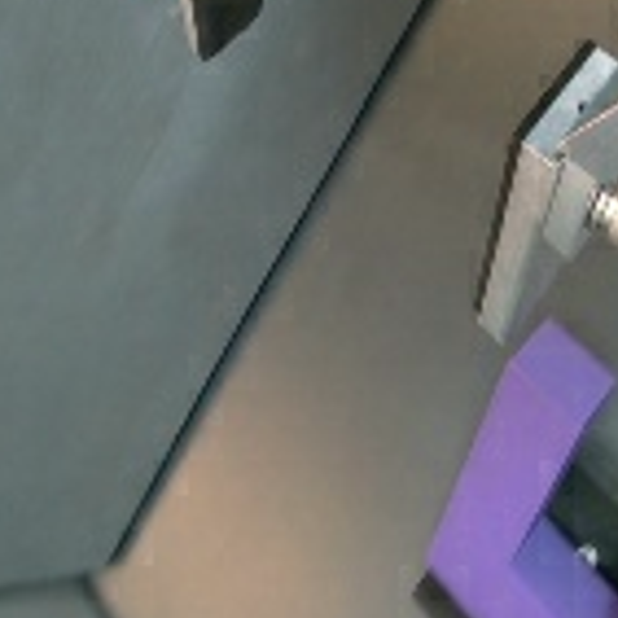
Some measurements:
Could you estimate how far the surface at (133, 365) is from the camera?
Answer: Approx. 38 cm
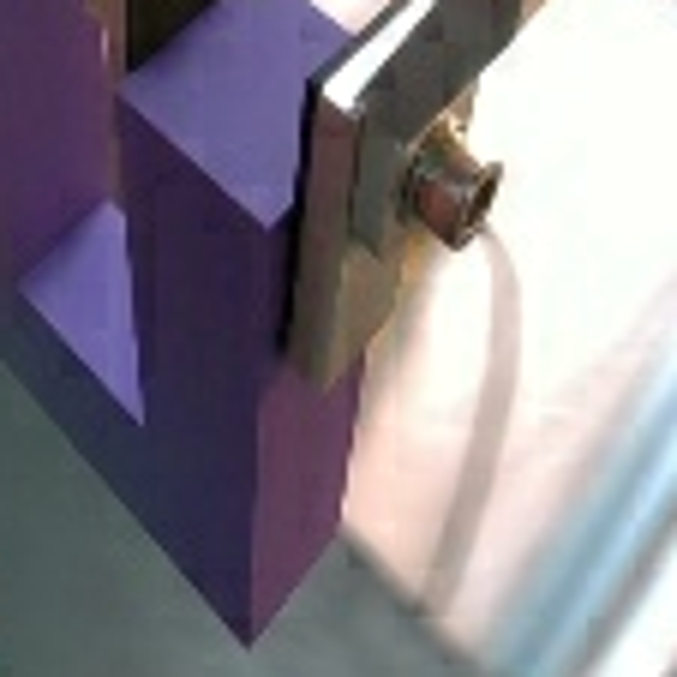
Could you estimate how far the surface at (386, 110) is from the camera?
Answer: Approx. 11 cm
